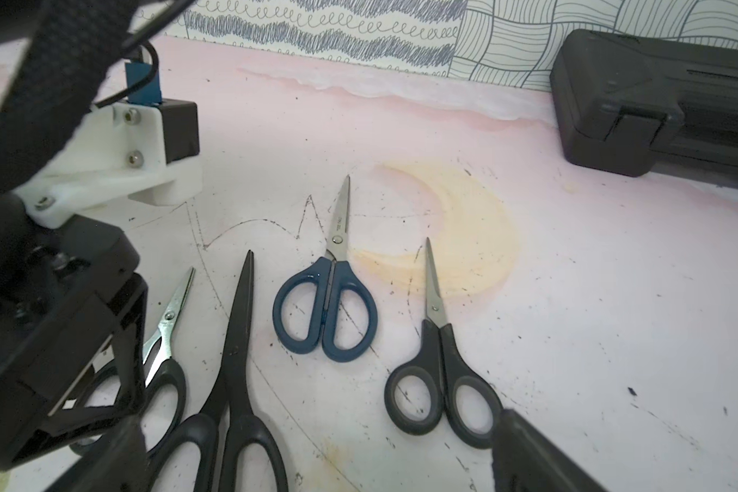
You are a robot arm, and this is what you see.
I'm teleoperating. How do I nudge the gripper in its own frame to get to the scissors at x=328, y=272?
right by 0.8 cm / down by 5.7 cm / forward by 15.6 cm
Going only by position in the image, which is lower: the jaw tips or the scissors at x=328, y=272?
the jaw tips
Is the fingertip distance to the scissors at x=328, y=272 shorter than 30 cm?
yes
